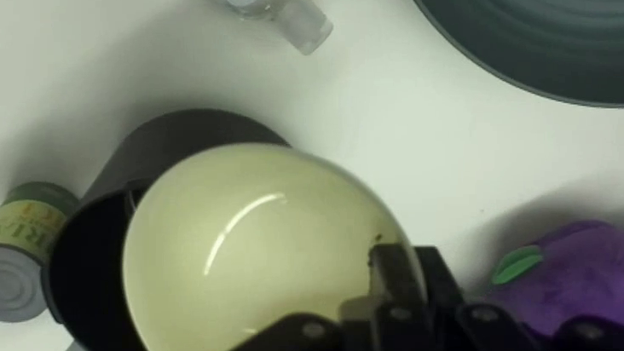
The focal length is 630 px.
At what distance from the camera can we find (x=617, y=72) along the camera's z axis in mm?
294

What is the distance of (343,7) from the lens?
292 millimetres

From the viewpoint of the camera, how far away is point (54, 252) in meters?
0.24

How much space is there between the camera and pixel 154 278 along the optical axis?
0.544 feet

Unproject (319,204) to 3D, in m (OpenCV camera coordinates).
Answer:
(0.002, 0.008, 0.164)

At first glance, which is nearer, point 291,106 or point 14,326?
point 291,106

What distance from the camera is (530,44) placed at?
0.29m

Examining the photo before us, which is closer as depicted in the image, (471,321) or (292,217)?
(471,321)

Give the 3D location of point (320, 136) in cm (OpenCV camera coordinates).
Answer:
(0.4, -1.9, 31.9)

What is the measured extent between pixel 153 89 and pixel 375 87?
108 millimetres

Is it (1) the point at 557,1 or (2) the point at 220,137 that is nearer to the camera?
(2) the point at 220,137

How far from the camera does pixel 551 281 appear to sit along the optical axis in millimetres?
313

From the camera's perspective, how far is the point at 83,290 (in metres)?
0.27

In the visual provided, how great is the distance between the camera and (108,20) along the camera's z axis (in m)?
0.29

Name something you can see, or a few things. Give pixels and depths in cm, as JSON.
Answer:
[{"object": "purple toy", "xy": [585, 278], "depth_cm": 30.7}]

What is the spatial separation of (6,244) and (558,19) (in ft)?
0.88

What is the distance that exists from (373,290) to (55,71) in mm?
211

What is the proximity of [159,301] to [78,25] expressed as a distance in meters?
0.17
